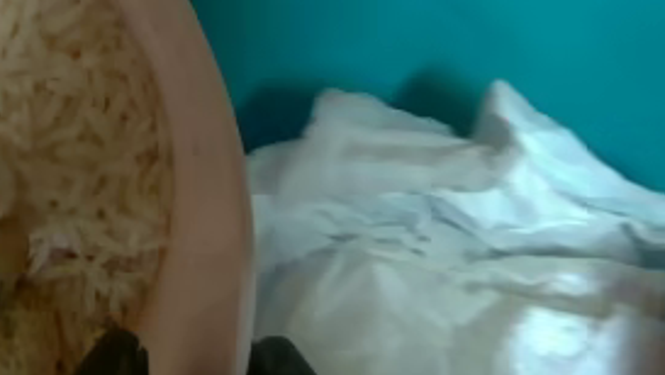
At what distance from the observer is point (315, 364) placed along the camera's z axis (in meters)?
0.10

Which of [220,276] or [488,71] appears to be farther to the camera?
[488,71]

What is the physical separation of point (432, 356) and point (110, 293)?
45mm

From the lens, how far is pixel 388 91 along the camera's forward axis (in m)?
0.12

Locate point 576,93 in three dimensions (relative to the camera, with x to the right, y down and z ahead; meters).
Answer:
(0.037, -0.015, 0.128)

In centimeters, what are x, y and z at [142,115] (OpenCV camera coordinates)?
(-2.7, -1.0, 10.8)

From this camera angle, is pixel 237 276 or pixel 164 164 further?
pixel 164 164

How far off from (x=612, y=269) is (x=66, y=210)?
75 mm

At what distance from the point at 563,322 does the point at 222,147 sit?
0.168 feet

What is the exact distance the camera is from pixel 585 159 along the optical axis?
0.11 metres

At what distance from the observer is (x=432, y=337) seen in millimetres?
108

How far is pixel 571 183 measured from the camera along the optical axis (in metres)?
0.11

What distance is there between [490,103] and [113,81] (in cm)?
5.2

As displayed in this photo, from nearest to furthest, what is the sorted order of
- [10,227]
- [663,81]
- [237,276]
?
[237,276] → [10,227] → [663,81]

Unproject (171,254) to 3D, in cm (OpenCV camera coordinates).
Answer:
(-2.3, 0.9, 11.1)

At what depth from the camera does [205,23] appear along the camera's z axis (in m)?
0.12

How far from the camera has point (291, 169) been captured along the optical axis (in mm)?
109

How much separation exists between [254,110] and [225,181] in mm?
33

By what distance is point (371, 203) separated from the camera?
0.357 ft

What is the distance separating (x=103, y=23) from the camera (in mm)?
105

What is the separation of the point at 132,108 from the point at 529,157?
0.05 m

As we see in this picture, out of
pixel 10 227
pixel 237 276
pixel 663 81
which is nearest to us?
pixel 237 276
